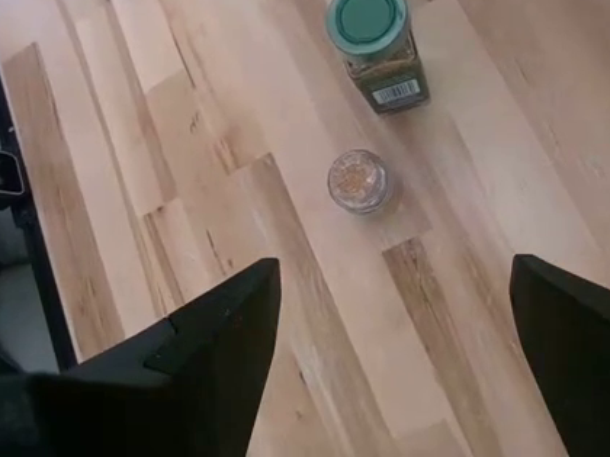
In the wrist camera view, aligning the jaws with the green-lidded jar near (x=369, y=12) takes a move of 0.3 cm to the left and 5.9 cm up.
In this image, the depth of the green-lidded jar near (x=369, y=12) is roughly 25.4 cm.
